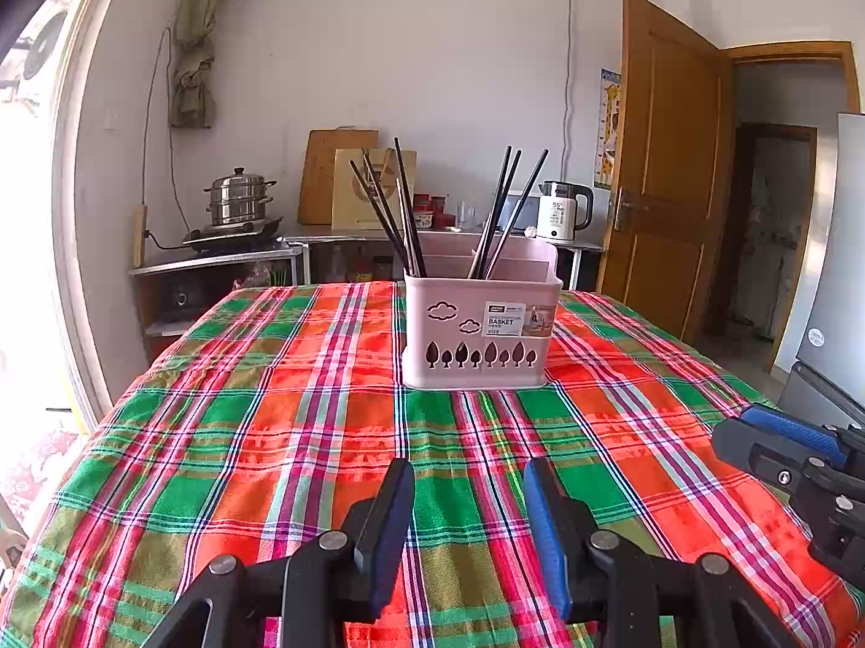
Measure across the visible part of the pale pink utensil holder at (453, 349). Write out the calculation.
Physical size ≈ 13.9 cm
Edges: (406, 309), (553, 315)
Size in the image = √((553 − 406)² + (315 − 309)²) = 147 px
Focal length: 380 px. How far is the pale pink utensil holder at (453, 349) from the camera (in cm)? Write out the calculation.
Depth = focal length × physical size / size in the image = 380 × 13.9 / 147 = 35.9 cm
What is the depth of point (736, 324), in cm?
302.1
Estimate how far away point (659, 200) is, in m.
1.37
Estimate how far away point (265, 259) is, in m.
1.11
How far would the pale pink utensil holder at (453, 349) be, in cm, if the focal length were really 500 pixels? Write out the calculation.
Depth = focal length × physical size / size in the image = 500 × 13.9 / 147 = 47.3 cm
